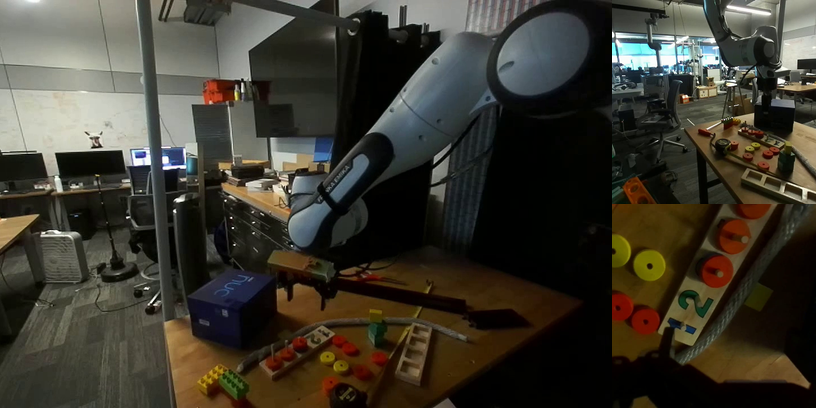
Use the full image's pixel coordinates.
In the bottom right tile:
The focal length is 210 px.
Operator: What's the z-distance of the wooden board seen at (x=695, y=284) from the camera, in inches? A rough figure will do. Reply in plain English.
Robot: Roughly 10 in from the viewpoint.
Operator: what depth is the loose red discs seen at (x=617, y=301) at
Give it in inches. A rough figure will do. Reply in plain English.
Robot: I'd estimate 10 in.
Operator: What depth does the camera see point (x=647, y=324) at, in inches? A rough figure will do. Reply in plain English.
Robot: The camera is 10 in from point (x=647, y=324).
Operator: Quick one: depth of point (x=682, y=310), in inches? A rough figure will do. Reply in plain English.
Robot: 10 in from the camera.
Operator: Compute the depth of point (x=691, y=338) in camera coordinates. Give it in inches. A rough figure will do. Reply in plain English.
Robot: It's 11 in away.
